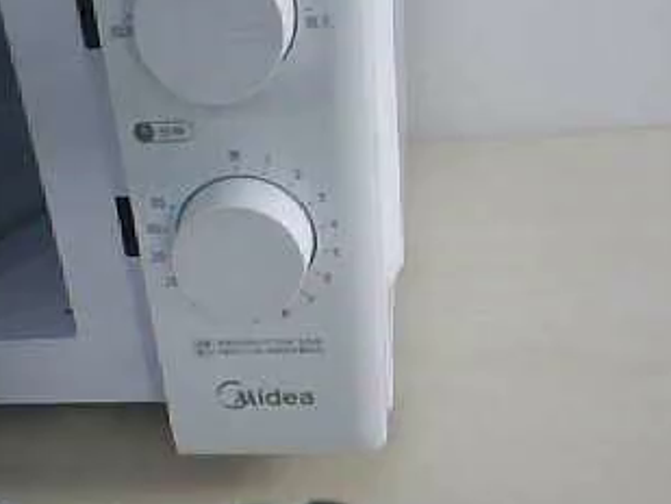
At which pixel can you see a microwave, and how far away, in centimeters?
224,146, 33.3 cm
